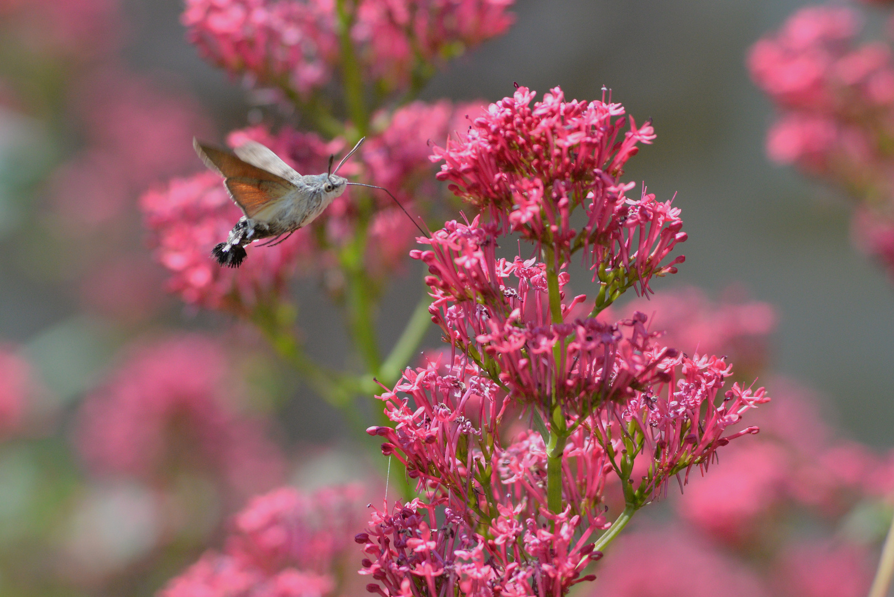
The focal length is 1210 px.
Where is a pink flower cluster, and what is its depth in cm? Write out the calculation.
Pixel: (314, 243)
Endpoints: (162, 262), (470, 109)
Apparent span = √((470 − 162)² + (262 − 109)²) = 344 px
Real span ≈ 7.5 cm
Distance = focal length × real span ÷ apparent span = 1210 × 7.5 ÷ 344 = 26.4 cm
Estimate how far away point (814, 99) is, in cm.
33.2
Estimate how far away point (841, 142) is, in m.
0.331
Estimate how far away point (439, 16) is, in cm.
25.9
